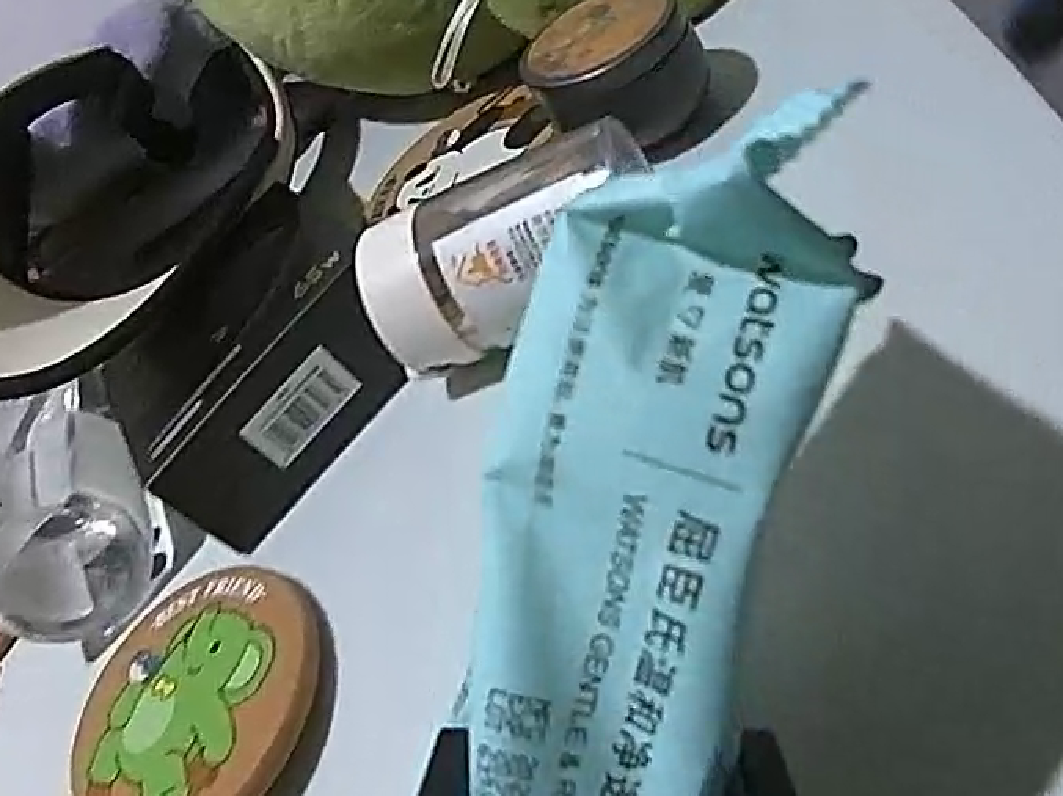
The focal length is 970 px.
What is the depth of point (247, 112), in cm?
39.0
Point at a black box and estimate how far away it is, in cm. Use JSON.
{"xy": [259, 399], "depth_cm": 25.7}
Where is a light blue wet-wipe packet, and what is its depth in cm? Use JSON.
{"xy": [652, 542], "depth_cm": 8.9}
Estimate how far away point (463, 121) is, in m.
0.345
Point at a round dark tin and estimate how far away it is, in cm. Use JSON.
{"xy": [611, 54], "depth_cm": 24.8}
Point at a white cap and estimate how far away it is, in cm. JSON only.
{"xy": [404, 295], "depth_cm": 24.2}
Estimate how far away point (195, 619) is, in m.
0.263
